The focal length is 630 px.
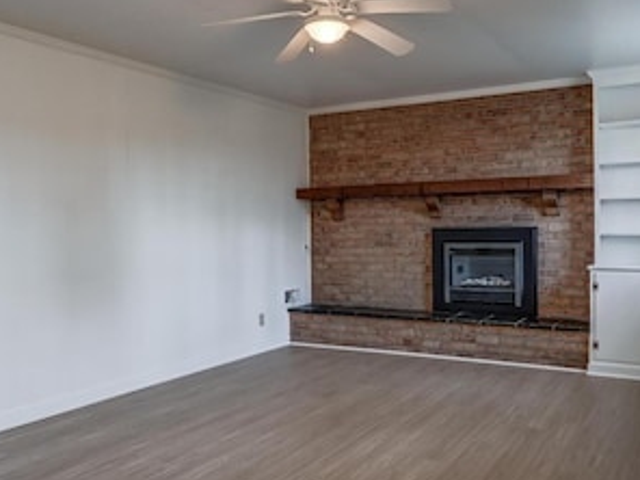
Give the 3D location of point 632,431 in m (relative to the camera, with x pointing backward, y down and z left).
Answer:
(-3.78, 1.14, -1.86)

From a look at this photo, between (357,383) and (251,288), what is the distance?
5.48 ft

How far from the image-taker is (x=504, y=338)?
5.60 m

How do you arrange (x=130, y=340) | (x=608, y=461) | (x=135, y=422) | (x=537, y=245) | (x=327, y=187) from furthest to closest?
(x=327, y=187) > (x=537, y=245) > (x=130, y=340) > (x=135, y=422) > (x=608, y=461)

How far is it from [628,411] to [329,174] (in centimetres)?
389

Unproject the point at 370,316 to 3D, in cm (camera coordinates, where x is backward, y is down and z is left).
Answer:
(-625, 75, -50)

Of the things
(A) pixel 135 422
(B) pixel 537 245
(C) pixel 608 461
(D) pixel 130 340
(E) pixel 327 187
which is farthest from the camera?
(E) pixel 327 187

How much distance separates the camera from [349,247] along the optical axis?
6.88 meters

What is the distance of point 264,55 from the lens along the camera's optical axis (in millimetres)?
4710

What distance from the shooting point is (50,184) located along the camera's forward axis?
170 inches

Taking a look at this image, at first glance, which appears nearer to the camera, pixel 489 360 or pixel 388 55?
pixel 388 55

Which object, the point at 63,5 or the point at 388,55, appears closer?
the point at 63,5

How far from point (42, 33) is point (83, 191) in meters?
1.10

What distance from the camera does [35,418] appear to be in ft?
13.8

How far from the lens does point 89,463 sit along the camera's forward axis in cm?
341

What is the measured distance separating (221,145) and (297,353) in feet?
7.02

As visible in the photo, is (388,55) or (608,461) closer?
(608,461)

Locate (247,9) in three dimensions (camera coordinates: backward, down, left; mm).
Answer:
(-3693, -1355, 427)

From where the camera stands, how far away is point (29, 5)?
3.67 metres

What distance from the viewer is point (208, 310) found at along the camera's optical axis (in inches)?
224

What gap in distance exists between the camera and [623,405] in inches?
170

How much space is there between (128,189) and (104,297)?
850 millimetres

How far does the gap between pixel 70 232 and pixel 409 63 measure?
2890 millimetres
